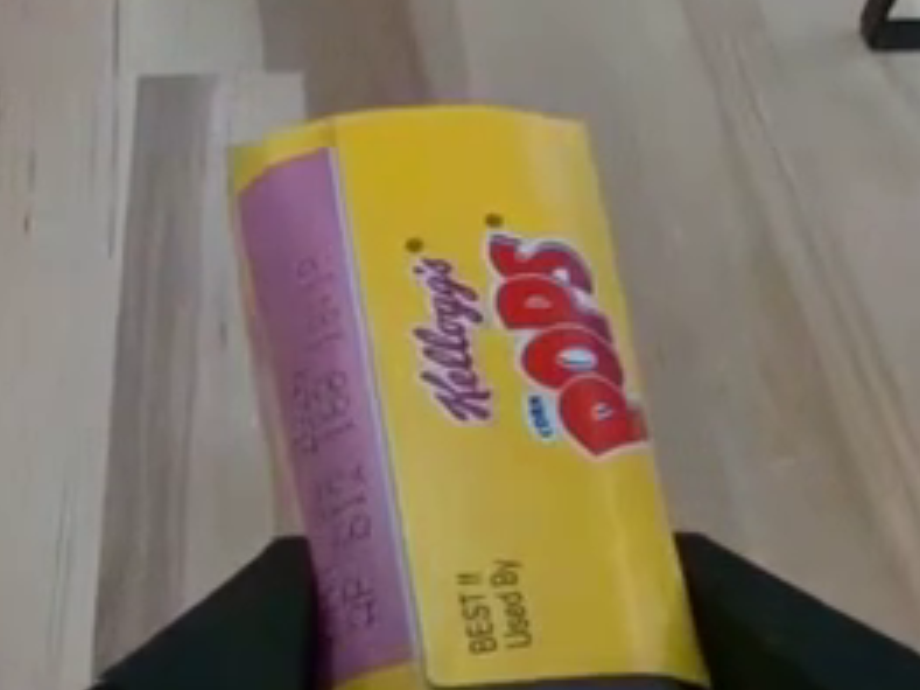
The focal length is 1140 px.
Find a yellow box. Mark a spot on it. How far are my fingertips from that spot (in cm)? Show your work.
Where the fingertips would meet: pixel (506, 581), depth ≈ 10.9 cm
Yellow box: pixel (508, 660), depth ≈ 8.4 cm
Forward = object depth − fingertip depth = 8.4 − 10.9 = -2.5 cm
Right of the fingertips ≈ -0.2 cm
Down from the fingertips ≈ 0.2 cm
Straight-line distance = √(forward² + right² + down²) = √((-2.5)² + (-0.2)² + 0.2²) = 2.5 cm
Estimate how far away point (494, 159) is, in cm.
11.3
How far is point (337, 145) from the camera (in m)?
0.113
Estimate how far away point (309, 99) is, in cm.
30.1
